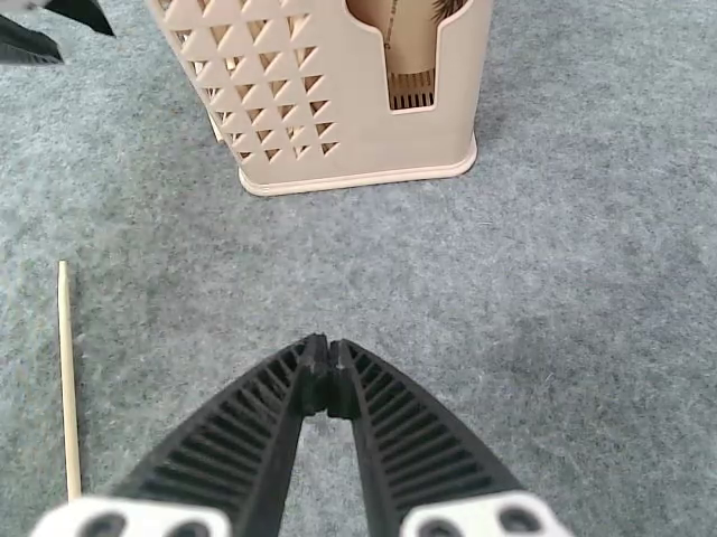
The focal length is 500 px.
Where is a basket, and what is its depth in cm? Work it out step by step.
Position in the image: (359, 112)
Edge pixels: (201, 97), (477, 97)
Apparent size = 477 - 201 = 276 px
Physical size ≈ 13.5 cm
Distance from the camera = focal length · physical size / apparent size = 500 · 13.5 / 276 = 24.5 cm
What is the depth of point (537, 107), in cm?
31.3
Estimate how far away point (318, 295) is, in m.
0.273
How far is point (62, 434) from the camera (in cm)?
25.4
